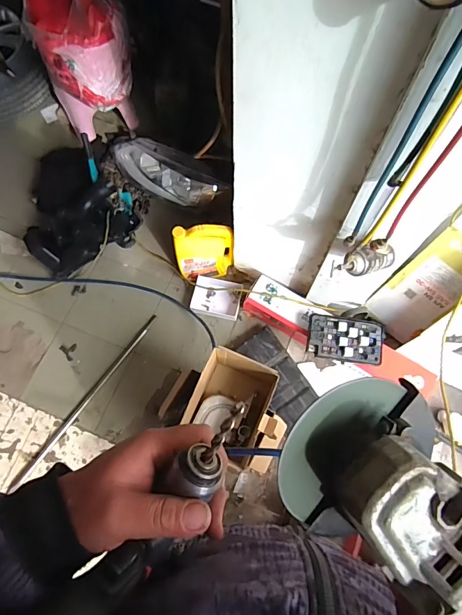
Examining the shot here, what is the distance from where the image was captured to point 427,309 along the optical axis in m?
1.30

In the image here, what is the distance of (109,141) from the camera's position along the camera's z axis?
1750 millimetres

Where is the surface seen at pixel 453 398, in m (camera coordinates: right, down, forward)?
(0.807, 0.331, 1.442)

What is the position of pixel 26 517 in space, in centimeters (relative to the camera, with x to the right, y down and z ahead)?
(-14.7, 15.2, 28.7)

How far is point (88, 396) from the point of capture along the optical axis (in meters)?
1.42

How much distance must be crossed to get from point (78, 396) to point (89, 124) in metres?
1.08

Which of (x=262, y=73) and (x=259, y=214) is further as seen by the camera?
(x=259, y=214)

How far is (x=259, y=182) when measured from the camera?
1001mm

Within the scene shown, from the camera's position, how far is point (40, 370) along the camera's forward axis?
1452 mm

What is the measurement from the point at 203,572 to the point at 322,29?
70.2cm

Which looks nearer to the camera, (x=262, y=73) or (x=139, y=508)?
(x=139, y=508)

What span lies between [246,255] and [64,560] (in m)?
1.19

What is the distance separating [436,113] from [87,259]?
1.24 metres

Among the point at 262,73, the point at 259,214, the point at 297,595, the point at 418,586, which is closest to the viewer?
the point at 418,586

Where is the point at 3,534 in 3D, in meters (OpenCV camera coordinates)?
(-0.158, 0.157, 0.276)

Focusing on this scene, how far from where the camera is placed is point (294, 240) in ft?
3.92

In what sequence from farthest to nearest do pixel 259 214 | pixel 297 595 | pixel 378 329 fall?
pixel 378 329
pixel 259 214
pixel 297 595

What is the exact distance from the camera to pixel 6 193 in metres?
1.70

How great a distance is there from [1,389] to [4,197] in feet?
2.71

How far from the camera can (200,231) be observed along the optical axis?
132.2cm

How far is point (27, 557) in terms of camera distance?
27.2 centimetres

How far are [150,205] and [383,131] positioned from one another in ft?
3.66
